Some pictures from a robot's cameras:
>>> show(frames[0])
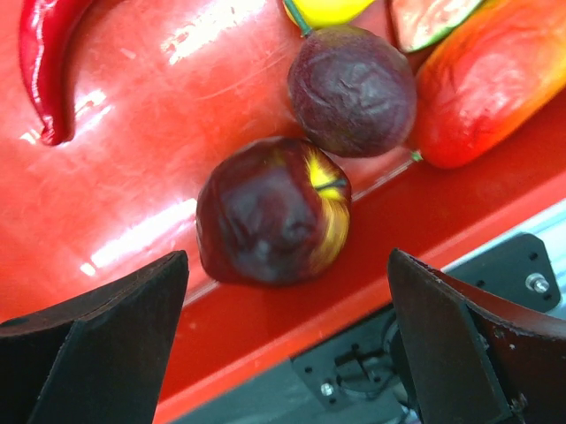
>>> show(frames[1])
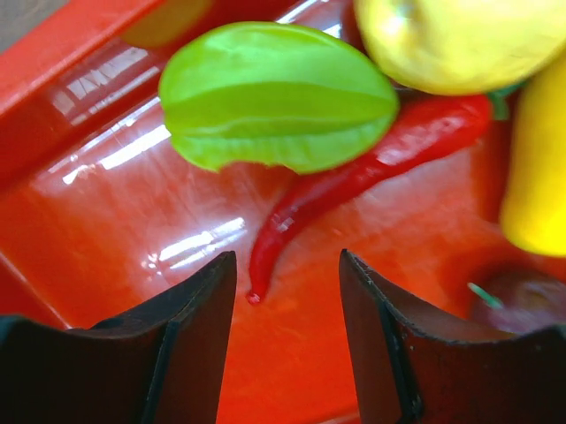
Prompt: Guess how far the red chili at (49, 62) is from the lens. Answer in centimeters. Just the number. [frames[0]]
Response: 16.1

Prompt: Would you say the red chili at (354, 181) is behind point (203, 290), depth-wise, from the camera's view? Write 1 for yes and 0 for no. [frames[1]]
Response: 1

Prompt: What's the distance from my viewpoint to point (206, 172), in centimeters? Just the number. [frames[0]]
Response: 20.3

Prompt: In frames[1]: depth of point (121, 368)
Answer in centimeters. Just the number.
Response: 5.1

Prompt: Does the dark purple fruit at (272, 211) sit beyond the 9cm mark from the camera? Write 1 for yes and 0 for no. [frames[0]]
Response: 1

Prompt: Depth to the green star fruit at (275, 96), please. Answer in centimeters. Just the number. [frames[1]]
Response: 13.1

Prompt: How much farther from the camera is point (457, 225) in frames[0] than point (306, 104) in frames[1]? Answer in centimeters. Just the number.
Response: 2.3

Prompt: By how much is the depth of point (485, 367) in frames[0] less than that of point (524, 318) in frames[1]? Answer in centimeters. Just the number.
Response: 8.8

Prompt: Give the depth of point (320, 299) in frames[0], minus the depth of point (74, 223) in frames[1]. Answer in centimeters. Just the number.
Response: -3.3

